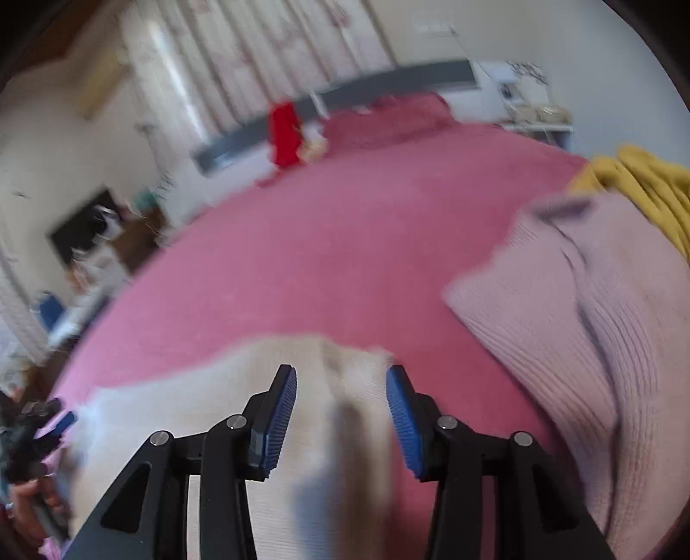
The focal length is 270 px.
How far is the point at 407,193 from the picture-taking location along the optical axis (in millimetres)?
441

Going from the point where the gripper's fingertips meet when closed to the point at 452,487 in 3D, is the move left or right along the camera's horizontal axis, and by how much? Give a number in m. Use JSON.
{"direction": "right", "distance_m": 0.026}

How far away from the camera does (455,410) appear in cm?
14.9

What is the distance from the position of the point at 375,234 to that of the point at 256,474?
0.338 metres

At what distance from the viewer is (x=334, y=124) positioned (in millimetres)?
1106

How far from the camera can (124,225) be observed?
1.476 m

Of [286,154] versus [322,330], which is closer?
[322,330]

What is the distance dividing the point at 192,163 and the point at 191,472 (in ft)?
6.612

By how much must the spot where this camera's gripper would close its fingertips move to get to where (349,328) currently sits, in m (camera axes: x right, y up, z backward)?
(0.008, 0.013, -0.109)

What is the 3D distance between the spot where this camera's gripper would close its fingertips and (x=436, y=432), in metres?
0.065

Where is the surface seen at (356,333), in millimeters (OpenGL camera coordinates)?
(14, -27, -231)

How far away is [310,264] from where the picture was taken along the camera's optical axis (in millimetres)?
359

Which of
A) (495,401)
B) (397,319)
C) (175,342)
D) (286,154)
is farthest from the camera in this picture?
(286,154)

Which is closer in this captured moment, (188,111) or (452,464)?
(452,464)

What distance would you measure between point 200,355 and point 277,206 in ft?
1.573

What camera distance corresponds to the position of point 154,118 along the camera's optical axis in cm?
129.5

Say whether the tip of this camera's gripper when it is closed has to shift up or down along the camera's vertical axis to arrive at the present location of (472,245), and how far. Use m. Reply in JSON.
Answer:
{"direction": "up", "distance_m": 0.100}

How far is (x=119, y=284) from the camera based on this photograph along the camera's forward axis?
1401mm

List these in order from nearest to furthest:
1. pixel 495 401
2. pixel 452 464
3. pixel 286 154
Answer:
pixel 452 464
pixel 495 401
pixel 286 154

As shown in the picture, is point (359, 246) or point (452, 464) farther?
point (359, 246)

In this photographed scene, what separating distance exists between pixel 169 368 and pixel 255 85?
1.656 meters

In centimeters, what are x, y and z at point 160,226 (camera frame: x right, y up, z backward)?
(-153.1, 64.0, -182.7)

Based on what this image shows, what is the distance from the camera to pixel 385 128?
39.47 inches

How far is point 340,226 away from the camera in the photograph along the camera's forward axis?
1.376ft

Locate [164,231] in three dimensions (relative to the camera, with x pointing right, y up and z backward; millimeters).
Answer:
(-1329, 532, -1643)

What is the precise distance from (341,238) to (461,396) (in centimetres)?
28.9

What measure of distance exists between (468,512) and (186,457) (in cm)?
7.8
